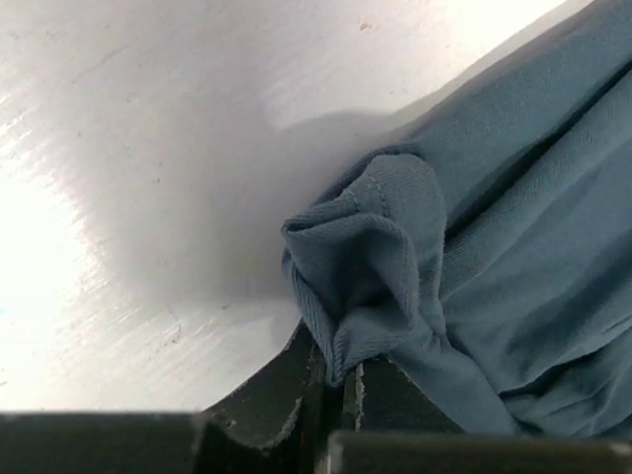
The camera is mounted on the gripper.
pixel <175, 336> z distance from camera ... 150 mm
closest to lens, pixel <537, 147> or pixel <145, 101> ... pixel <145, 101>
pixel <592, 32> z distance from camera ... 134 mm
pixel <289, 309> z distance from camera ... 157 mm
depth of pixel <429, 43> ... 128 mm
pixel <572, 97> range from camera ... 140 mm
